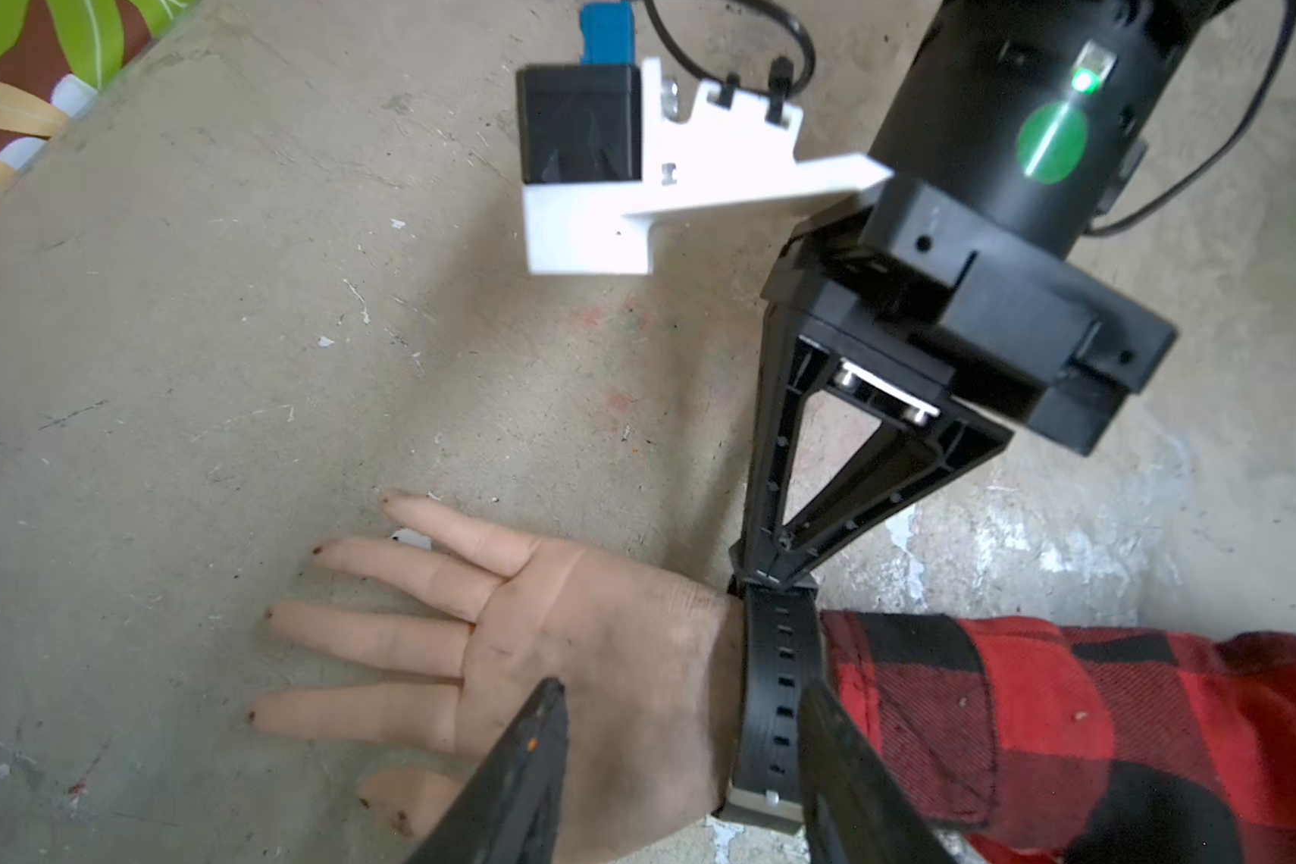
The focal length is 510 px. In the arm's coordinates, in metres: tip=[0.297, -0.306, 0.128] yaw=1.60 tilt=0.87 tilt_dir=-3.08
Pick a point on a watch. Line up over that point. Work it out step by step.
Watch: pixel (781, 680)
Where the gripper would land: (697, 686)
Error right in the picture ≈ 0.024 m
Error up in the picture ≈ 0.002 m
Picture right, in the arm's axes = (cos(yaw), sin(yaw)) = (cos(1.60), sin(1.60)) = (-0.029, 1.000)
Picture up, in the arm's axes = (-sin(yaw), cos(yaw)) = (-1.000, -0.029)
Move = error right × picture right + error up × picture up = 0.024 × (-0.029, 1.000) + 0.002 × (-1.000, -0.029) = (-0.003, 0.024) m
Target = tip + move = (0.297, -0.306) + (-0.003, 0.024) = (0.294, -0.282) m
Distance to move = √((-0.003)² + 0.024²) = 0.024 m
Already lined up (within 0.02 m)? 0.024 ≥ 0.02, so no
